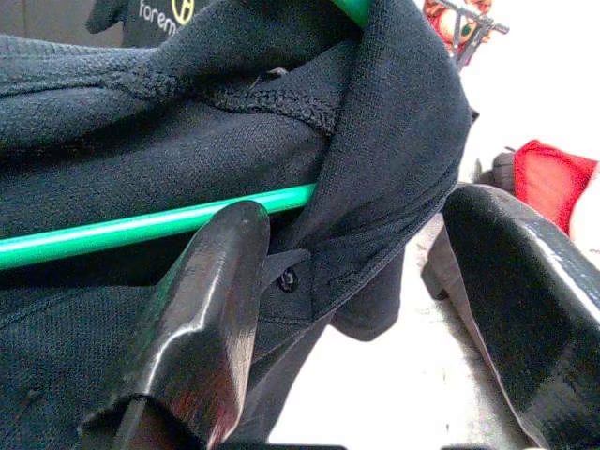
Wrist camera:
The depth of the spot at pixel (x=342, y=112) is 95mm.
The camera is separated from the spot at pixel (x=231, y=139) by 95mm.
The picture puts the spot at pixel (x=108, y=105) at a depth of 83mm.
In camera coordinates, the spot at pixel (x=71, y=128) has a depth of 82mm.
